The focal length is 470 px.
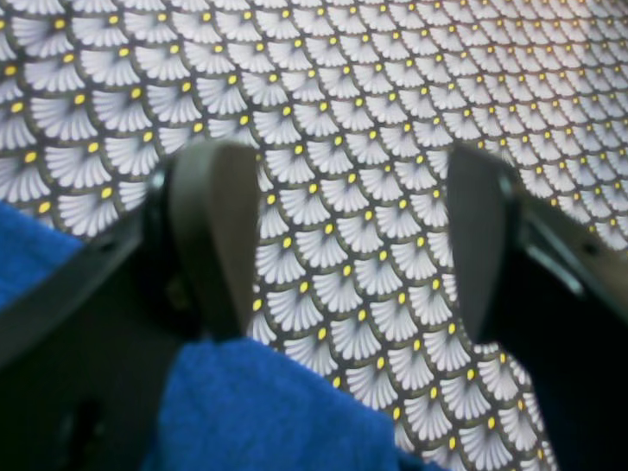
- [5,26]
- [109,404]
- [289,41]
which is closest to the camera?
[109,404]

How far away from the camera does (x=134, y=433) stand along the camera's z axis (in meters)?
0.084

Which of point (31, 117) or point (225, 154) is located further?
point (31, 117)

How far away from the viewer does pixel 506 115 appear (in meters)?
0.366

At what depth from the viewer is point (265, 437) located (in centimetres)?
23.5

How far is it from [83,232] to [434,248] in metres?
0.200

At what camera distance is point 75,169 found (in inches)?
9.89

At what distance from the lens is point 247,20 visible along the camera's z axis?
31.6 cm

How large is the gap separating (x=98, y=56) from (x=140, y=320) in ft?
0.788

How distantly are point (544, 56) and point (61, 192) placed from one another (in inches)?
15.81

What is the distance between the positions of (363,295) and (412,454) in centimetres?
8.7

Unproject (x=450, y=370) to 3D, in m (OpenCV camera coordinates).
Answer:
(0.081, 0.079, 0.278)

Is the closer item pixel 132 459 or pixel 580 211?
pixel 132 459

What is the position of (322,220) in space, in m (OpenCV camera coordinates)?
(0.006, -0.009, 0.284)

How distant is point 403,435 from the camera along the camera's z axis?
258mm

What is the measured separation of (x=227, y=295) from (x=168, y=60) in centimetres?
23.7

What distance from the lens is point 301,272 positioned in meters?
0.270

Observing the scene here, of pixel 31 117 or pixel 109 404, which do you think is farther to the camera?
pixel 31 117

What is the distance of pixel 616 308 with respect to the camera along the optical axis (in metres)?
0.062

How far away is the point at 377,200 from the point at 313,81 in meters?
0.092

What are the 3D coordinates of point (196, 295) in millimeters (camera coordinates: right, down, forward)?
(-21, 11, 90)

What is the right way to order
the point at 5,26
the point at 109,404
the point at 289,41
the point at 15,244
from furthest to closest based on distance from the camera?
1. the point at 289,41
2. the point at 5,26
3. the point at 15,244
4. the point at 109,404

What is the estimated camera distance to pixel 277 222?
0.905 ft
